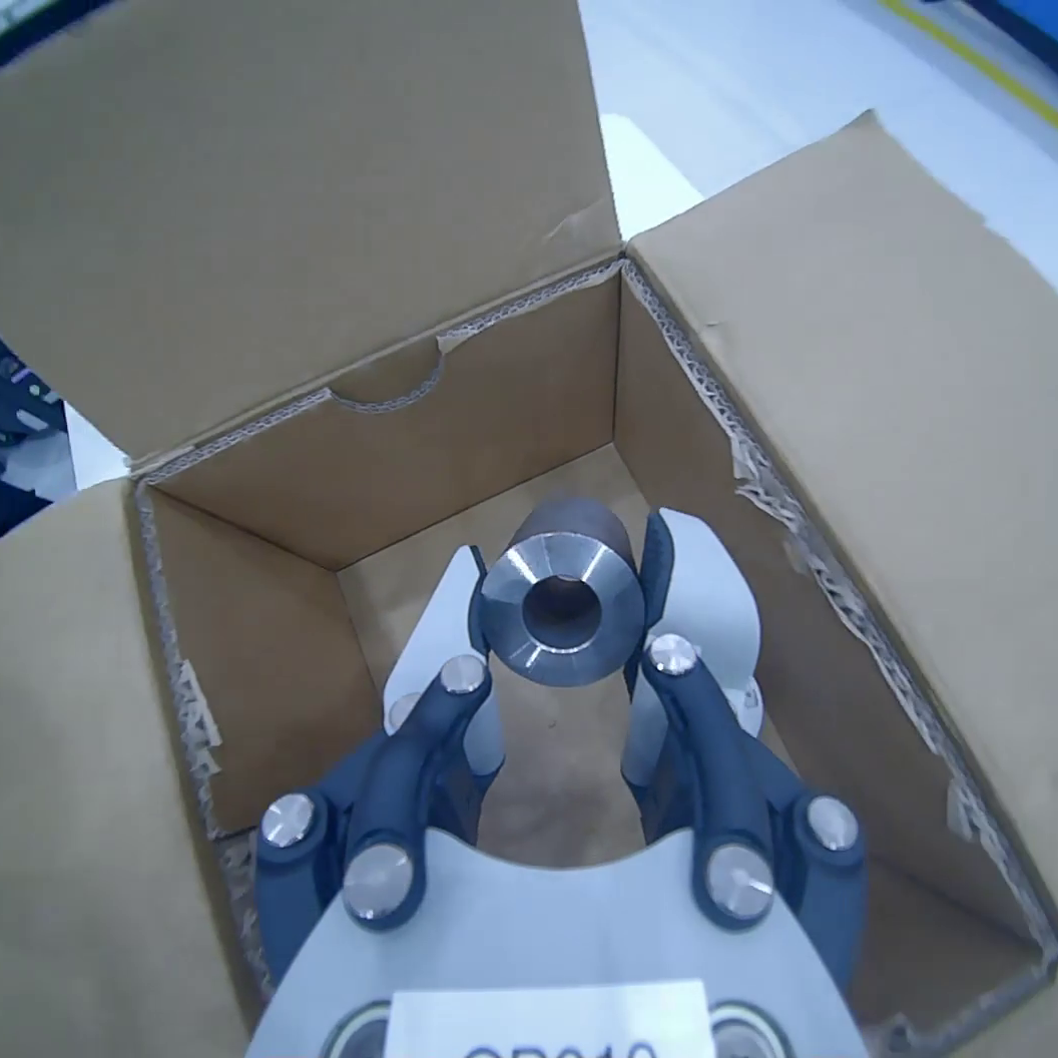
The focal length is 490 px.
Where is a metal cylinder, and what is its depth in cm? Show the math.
Position in the image: (596, 642)
Edges: (476, 618), (638, 575)
Apparent size = √((638 − 476)² + (618 − 575)²) = 168 px
True size ≈ 3.7 cm
Depth = focal length × true size / apparent size = 490 × 3.7 / 168 = 10.8 cm
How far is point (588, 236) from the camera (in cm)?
20.1
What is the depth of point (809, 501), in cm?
17.1
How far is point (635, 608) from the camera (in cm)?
10.2
